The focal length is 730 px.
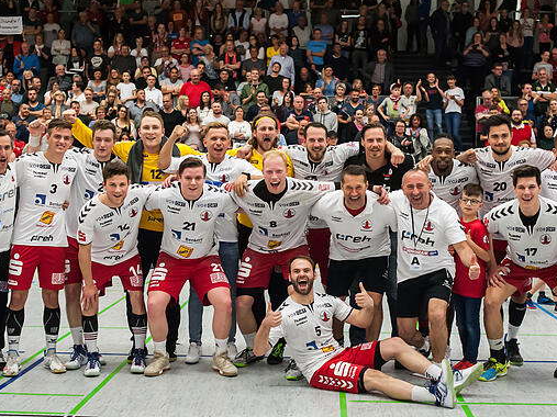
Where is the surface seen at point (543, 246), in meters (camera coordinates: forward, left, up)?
(6.86, -2.52, -0.36)

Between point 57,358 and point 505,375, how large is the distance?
4.45m

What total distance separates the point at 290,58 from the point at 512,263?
13472 millimetres

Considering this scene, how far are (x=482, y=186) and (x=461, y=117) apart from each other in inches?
478

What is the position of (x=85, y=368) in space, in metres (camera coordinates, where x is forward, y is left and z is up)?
(7.23, 1.91, -1.58)

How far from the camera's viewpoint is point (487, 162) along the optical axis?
7.94 m

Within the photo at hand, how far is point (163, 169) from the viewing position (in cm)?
791

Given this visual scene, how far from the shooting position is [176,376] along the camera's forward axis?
278 inches

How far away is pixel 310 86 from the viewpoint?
19.0 m

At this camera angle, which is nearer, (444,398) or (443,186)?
(444,398)

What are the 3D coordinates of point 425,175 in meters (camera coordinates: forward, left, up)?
(7.02, -1.43, 0.32)

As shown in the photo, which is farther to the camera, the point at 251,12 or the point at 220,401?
the point at 251,12

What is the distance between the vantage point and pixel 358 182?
22.8 ft

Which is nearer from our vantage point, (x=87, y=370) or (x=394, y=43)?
(x=87, y=370)

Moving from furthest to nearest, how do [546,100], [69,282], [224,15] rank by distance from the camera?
[224,15]
[546,100]
[69,282]

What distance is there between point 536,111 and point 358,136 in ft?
15.3

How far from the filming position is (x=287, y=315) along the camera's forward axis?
6.58 m

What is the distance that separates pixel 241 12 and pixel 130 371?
1729 cm

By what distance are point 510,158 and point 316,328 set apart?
302cm

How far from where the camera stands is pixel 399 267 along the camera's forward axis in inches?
281

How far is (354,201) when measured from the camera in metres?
7.11

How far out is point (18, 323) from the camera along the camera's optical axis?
23.7 feet

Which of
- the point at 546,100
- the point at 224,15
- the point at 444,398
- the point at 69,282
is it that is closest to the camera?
the point at 444,398
